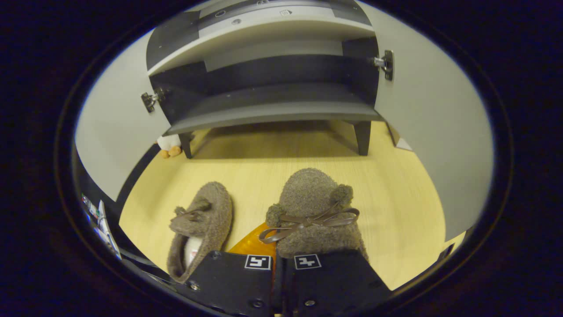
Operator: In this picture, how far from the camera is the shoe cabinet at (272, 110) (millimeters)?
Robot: 232 mm
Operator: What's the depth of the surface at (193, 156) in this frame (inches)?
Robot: 14.6 in
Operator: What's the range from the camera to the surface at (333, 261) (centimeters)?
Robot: 5.7 cm
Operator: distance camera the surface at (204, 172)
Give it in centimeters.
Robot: 31.6 cm
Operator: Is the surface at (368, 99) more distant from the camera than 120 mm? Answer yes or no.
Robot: yes
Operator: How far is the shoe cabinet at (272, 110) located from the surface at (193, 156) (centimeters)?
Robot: 30.2 cm
